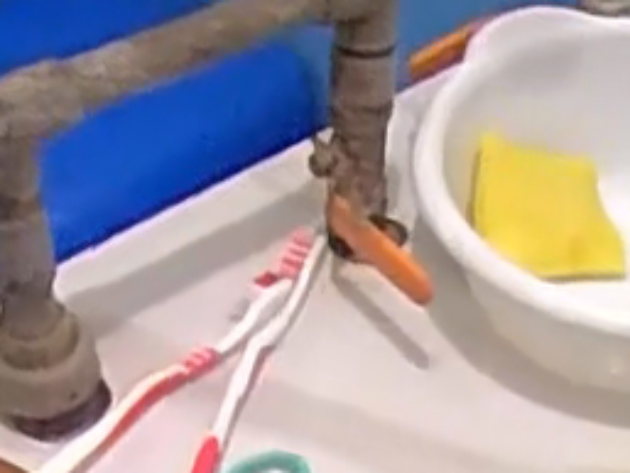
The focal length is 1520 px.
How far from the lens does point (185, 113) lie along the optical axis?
771mm

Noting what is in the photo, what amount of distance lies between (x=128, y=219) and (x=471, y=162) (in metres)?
0.190

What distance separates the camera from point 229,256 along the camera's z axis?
756mm

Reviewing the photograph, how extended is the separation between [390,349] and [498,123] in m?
0.142

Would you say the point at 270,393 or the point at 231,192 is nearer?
the point at 270,393

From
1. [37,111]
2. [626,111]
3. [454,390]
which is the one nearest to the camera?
[37,111]

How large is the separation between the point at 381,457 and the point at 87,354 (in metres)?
0.134

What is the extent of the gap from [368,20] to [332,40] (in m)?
0.023

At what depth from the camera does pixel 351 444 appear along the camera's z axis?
2.190 ft

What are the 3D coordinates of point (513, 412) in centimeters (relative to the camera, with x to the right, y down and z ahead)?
(8.9, 7.9, 67.6)

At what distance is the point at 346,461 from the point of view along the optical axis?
25.88 inches

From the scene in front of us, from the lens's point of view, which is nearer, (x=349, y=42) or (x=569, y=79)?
(x=349, y=42)

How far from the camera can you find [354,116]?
27.20 inches

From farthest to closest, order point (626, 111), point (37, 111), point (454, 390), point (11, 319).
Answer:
point (626, 111), point (454, 390), point (11, 319), point (37, 111)

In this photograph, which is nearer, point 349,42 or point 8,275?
point 8,275

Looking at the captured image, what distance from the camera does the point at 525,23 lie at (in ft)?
2.531

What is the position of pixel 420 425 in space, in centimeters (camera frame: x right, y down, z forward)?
(4.7, 8.4, 67.7)

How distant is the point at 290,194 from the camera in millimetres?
784

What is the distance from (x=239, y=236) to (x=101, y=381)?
0.114 meters

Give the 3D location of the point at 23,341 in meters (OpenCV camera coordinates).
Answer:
(-0.118, 0.043, 0.631)

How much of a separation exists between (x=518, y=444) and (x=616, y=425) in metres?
0.045

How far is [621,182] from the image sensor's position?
0.789 m

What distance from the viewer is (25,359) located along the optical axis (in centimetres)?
63.8
